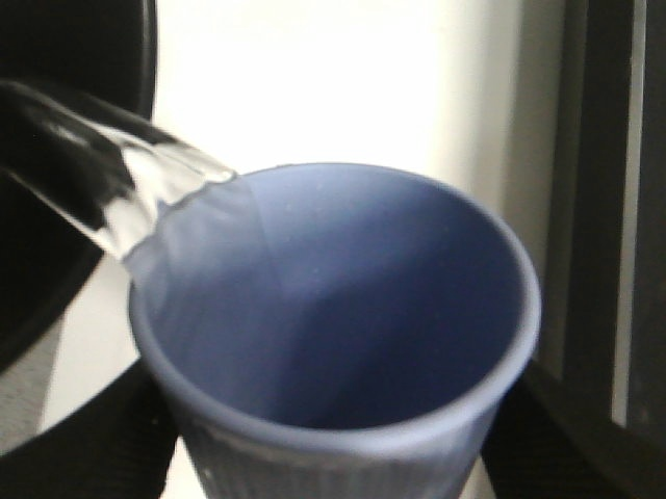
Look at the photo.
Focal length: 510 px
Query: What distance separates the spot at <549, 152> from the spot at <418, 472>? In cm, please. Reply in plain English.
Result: Roughly 28.3 cm in a straight line.
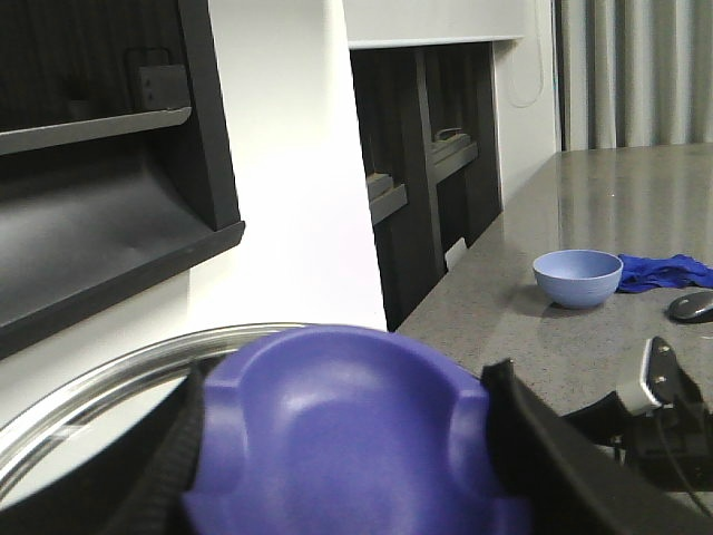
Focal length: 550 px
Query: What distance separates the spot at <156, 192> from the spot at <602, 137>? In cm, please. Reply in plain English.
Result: Roughly 241.4 cm in a straight line.
